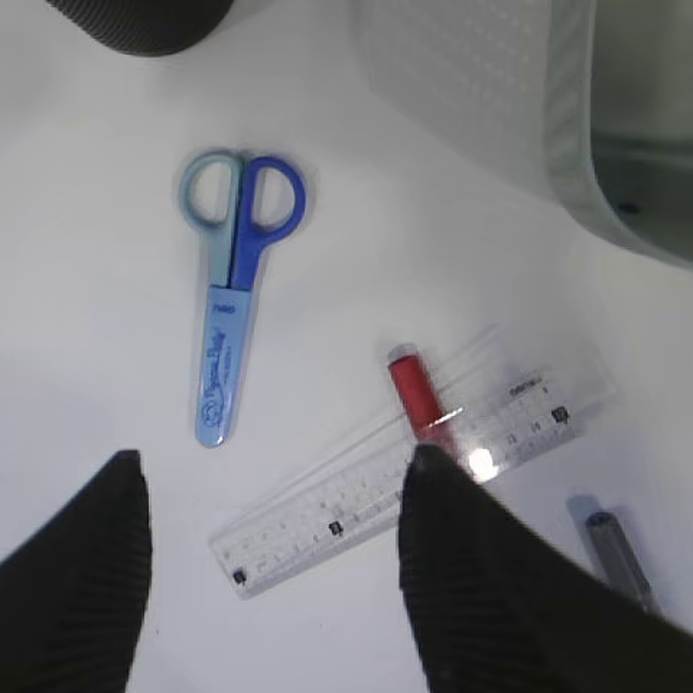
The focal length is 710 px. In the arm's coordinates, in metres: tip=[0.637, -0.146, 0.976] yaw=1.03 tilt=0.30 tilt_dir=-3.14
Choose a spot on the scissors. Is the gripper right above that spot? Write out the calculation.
Scissors: at (240, 238)
Going straight down, the gripper lands at: (328, 307)
Offset right in the picture ≈ -0.037 m
Offset up in the picture ≈ 0.028 m
Picture right, in the arm's axes = (cos(yaw), sin(yaw)) = (cos(1.03), sin(1.03)) = (0.515, 0.857)
Picture up, in the arm's axes = (-sin(yaw), cos(yaw)) = (-0.857, 0.515)
Move = offset right · picture right + offset up · picture up = -0.037 · (0.515, 0.857) + 0.028 · (-0.857, 0.515) = (-0.043, -0.017) m
Goal = tip + move = (0.637, -0.146) + (-0.043, -0.017) = (0.594, -0.163) m
Distance to move = √((-0.043)² + (-0.017)²) = 0.046 m
Lined up (within 0.02 m)? 0.046 ≥ 0.02, so no
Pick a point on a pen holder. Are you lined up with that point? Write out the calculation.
Pen holder: at (137, 28)
Going straight down, the gripper lands at: (328, 307)
Offset right in the picture ≈ -0.071 m
Offset up in the picture ≈ 0.107 m
Picture right, in the arm's axes = (cos(yaw), sin(yaw)) = (cos(1.03), sin(1.03)) = (0.515, 0.857)
Picture up, in the arm's axes = (-sin(yaw), cos(yaw)) = (-0.857, 0.515)
Move = offset right · picture right + offset up · picture up = -0.071 · (0.515, 0.857) + 0.107 · (-0.857, 0.515) = (-0.128, -0.006) m
Goal = tip + move = (0.637, -0.146) + (-0.128, -0.006) = (0.509, -0.152) m
Distance to move = √((-0.128)² + (-0.006)²) = 0.128 m
Lined up (within 0.02 m)? 0.128 ≥ 0.02, so no
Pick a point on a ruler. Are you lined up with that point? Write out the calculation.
Ruler: at (311, 523)
Going straight down, the gripper lands at: (328, 307)
Offset right in the picture ≈ -0.006 m
Offset up in the picture ≈ -0.090 m
Picture right, in the arm's axes = (cos(yaw), sin(yaw)) = (cos(1.03), sin(1.03)) = (0.515, 0.857)
Picture up, in the arm's axes = (-sin(yaw), cos(yaw)) = (-0.857, 0.515)
Move = offset right · picture right + offset up · picture up = -0.006 · (0.515, 0.857) + (-0.090) · (-0.857, 0.515) = (0.074, -0.051) m
Goal = tip + move = (0.637, -0.146) + (0.074, -0.051) = (0.711, -0.197) m
Distance to move = √(0.074² + (-0.051)²) = 0.090 m
Lined up (within 0.02 m)? 0.090 ≥ 0.02, so no
